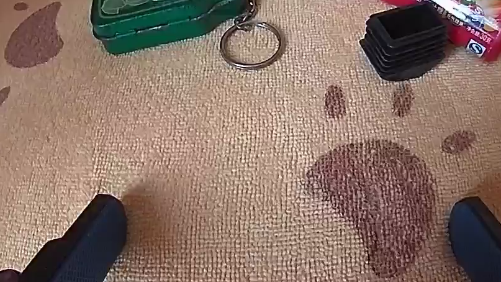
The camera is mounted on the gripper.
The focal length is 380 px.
### Grasp planning: width of the black ribbed cap? Tell me briefly.
Edge to edge, the black ribbed cap spans 3.1 centimeters.

### Along the viewing direction, how far away is the black ribbed cap? Tell me briefly.
The camera sees the black ribbed cap at a depth of 12.4 centimeters.

